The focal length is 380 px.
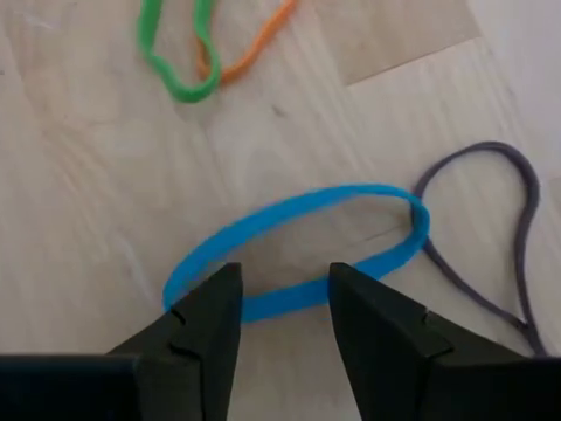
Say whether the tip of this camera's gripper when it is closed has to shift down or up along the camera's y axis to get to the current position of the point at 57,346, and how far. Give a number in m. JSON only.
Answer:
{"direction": "down", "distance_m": 0.018}

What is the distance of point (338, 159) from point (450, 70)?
4.3cm

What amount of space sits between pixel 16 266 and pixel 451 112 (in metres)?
0.13

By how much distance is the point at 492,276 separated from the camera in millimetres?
111

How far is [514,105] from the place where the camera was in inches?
4.60

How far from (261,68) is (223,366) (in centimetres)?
8.2

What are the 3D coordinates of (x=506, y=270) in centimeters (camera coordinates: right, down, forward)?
(6.3, 1.7, 11.1)

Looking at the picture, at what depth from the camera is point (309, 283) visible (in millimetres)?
106

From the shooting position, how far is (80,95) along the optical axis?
0.345ft

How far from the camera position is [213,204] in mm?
106

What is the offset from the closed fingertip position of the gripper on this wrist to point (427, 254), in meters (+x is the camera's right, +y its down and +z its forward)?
(0.040, -0.007, 0.000)

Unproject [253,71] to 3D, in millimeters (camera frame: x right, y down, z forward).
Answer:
(-8, -41, 110)

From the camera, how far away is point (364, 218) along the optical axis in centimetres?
10.9

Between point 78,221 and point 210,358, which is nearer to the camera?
point 210,358

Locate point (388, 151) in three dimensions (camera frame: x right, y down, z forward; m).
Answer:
(0.031, -0.017, 0.112)

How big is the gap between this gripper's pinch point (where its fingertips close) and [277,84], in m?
0.06

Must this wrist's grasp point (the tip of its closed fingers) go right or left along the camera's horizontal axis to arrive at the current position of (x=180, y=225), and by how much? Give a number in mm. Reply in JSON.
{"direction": "left", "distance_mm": 29}

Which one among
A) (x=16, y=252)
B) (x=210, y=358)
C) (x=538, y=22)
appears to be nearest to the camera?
(x=210, y=358)

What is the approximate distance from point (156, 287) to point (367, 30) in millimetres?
97

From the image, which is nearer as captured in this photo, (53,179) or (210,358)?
(210,358)

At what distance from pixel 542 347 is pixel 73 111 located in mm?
148

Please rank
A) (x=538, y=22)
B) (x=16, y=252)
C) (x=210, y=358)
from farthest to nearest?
(x=538, y=22) > (x=16, y=252) > (x=210, y=358)

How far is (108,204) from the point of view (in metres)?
0.10

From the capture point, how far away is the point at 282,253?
106 millimetres

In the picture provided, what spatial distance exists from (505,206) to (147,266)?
0.10 metres

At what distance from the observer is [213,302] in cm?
7.7
